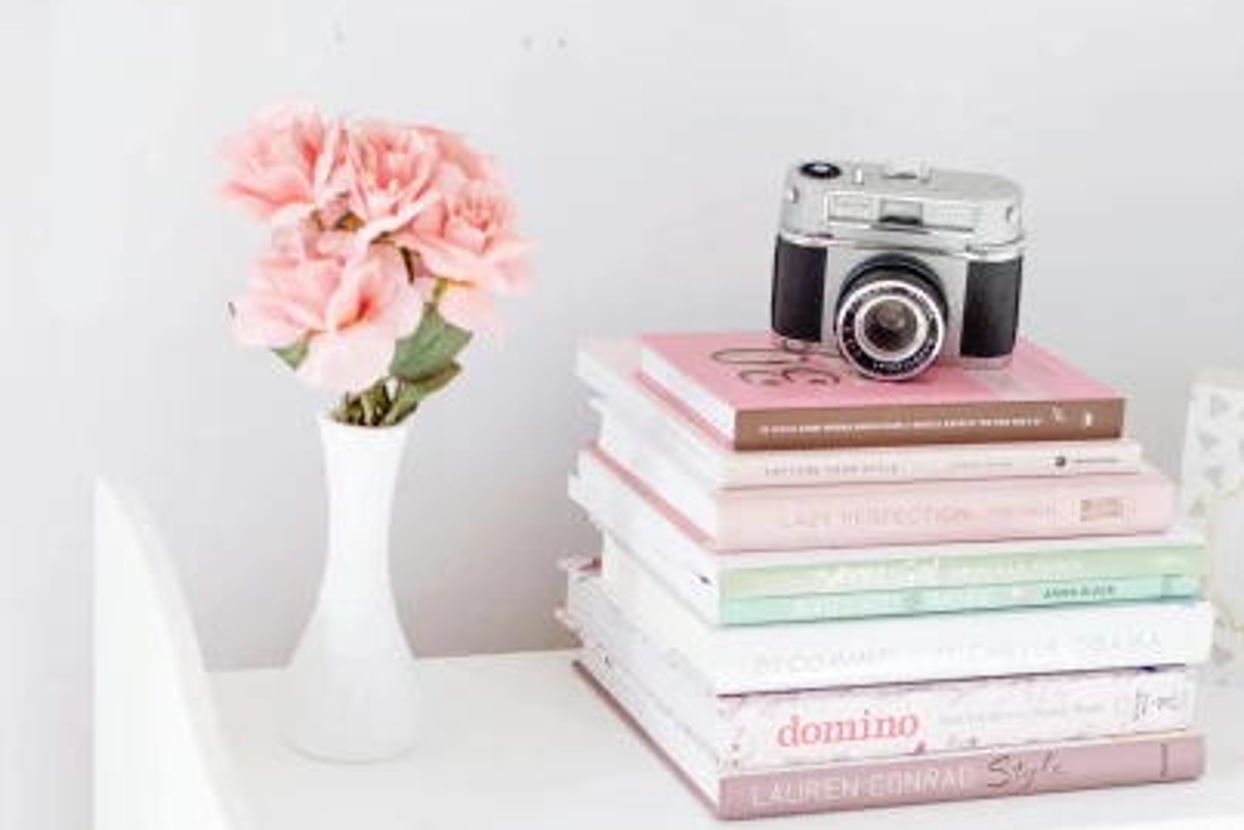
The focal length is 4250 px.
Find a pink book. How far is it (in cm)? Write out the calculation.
Pixel: (909, 510)
Endpoints: (581, 492), (1174, 510)
Apparent span = sqrt((1174 - 581)^2 + (510 - 492)^2) = 593 px
Actual span: about 26.9 cm
Depth = focal length * actual span / apparent span = 4250 * 26.9 / 593 = 192.8 cm
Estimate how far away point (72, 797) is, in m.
2.087
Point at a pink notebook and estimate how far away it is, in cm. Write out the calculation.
Pixel: (856, 405)
Endpoints: (640, 374), (1122, 411)
Apparent span = sqrt((1122 - 640)^2 + (411 - 374)^2) = 483 px
Actual span: about 22.1 cm
Depth = focal length * actual span / apparent span = 4250 * 22.1 / 483 = 194.5 cm
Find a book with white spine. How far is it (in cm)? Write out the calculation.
Pixel: (902, 640)
Endpoints: (575, 615), (1211, 640)
Apparent span = sqrt((1211 - 575)^2 + (640 - 615)^2) = 636 px
Actual span: about 29.0 cm
Depth = focal length * actual span / apparent span = 4250 * 29.0 / 636 = 193.8 cm
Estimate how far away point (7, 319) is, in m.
1.992
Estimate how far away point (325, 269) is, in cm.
182.3
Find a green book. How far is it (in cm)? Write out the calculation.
Pixel: (952, 600)
Endpoints: (717, 612), (1193, 587)
Apparent span = sqrt((1193 - 717)^2 + (612 - 587)^2) = 477 px
Actual span: about 21.6 cm
Depth = focal length * actual span / apparent span = 4250 * 21.6 / 477 = 192.5 cm
